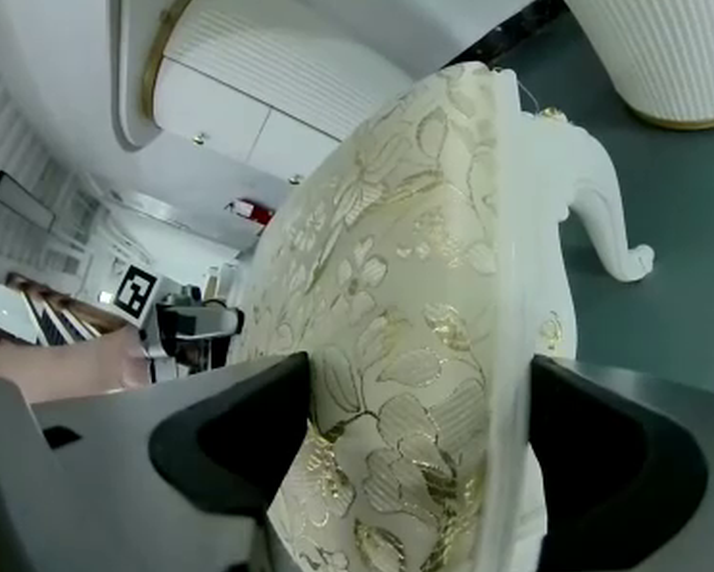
- distance between the white leg at (605, 217) and the cushion at (413, 429): 20.1 cm.
- more distant of the spot at (334, 283) / the cushion at (413, 429): The spot at (334, 283).
- the spot at (380, 167) to the spot at (334, 283) dist: 4.6 cm.
- closer: the white leg at (605, 217) or the spot at (636, 98): The white leg at (605, 217).
- Distance (the spot at (365, 135), the spot at (618, 29)): 35.2 cm.
- measured depth of the spot at (423, 173): 8.9 cm.
- depth difference (the spot at (380, 167) farther than the spot at (405, 459)): 2.9 cm.
- the spot at (365, 135) camera depth: 11.4 cm.
